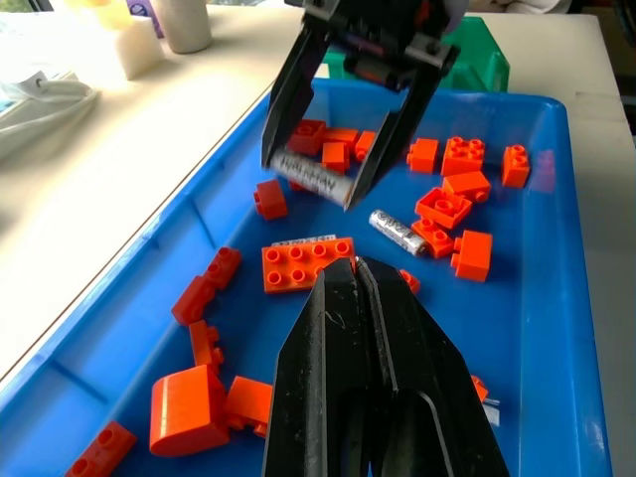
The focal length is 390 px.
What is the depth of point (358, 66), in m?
0.204
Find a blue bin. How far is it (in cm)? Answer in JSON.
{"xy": [520, 327], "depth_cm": 21.5}
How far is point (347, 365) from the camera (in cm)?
6.0
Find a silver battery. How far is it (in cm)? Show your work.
Location: (396, 231)
Endpoints: (371, 213), (424, 251)
Size in the image = √((424 − 371)² + (251 − 213)²) = 65 px
Physical size ≈ 4.4 cm
Depth = focal length × physical size / size in the image = 390 × 4.4 / 65 = 26.4 cm
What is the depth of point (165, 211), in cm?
23.3
